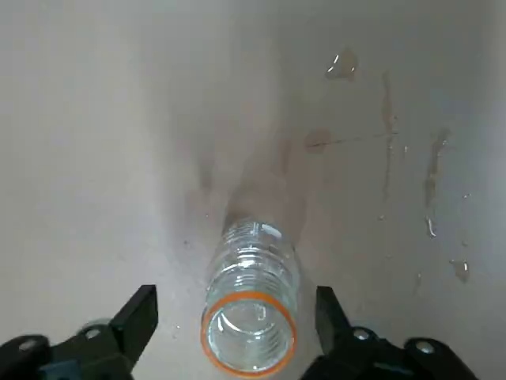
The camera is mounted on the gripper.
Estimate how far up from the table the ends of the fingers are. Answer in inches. 2.9in
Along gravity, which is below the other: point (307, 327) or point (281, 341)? point (307, 327)
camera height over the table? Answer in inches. 8.5in
